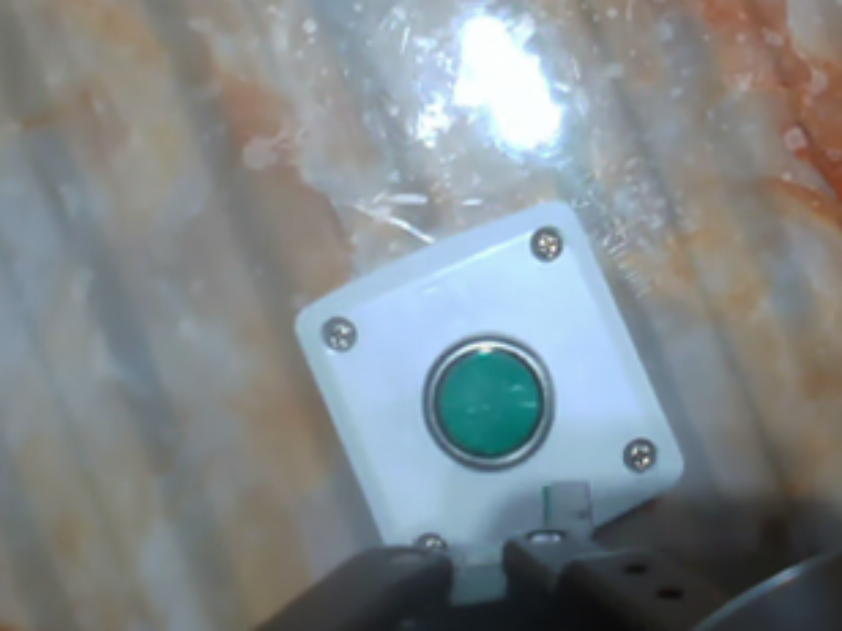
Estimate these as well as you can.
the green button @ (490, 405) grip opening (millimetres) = 23
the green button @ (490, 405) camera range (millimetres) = 271
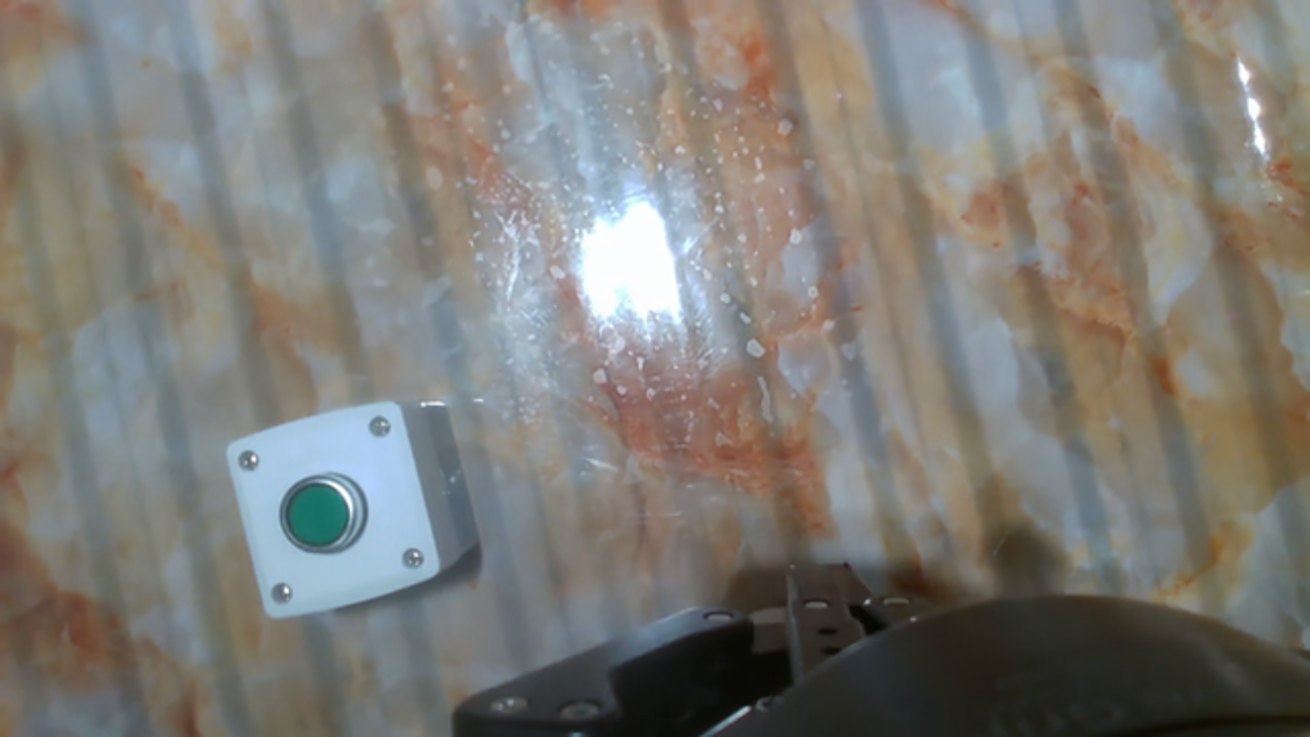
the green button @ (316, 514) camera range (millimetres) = 351
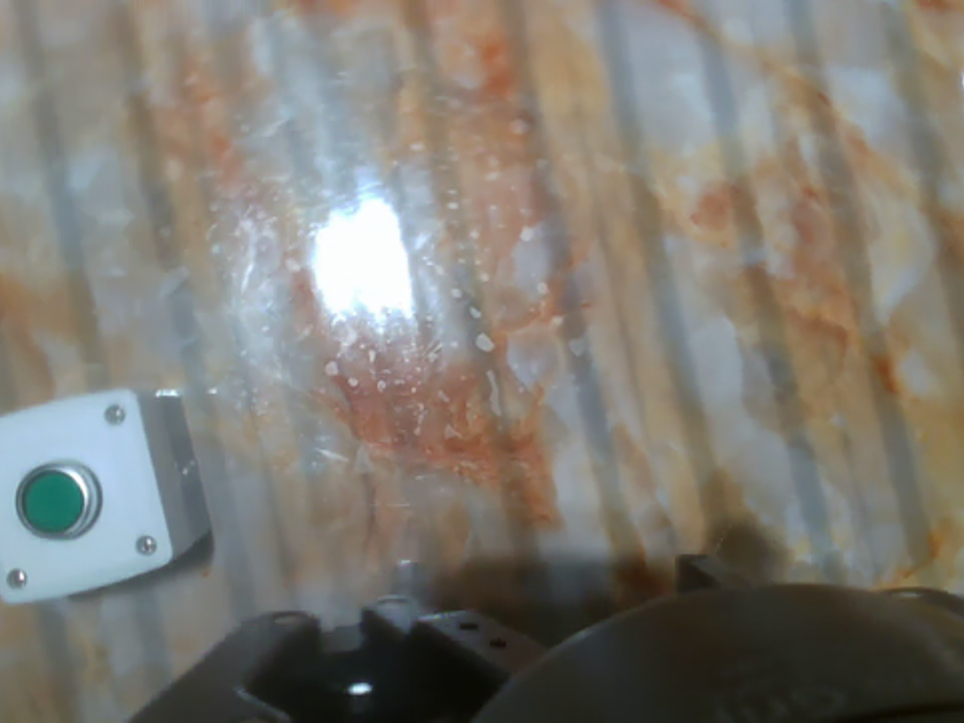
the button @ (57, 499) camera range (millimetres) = 353
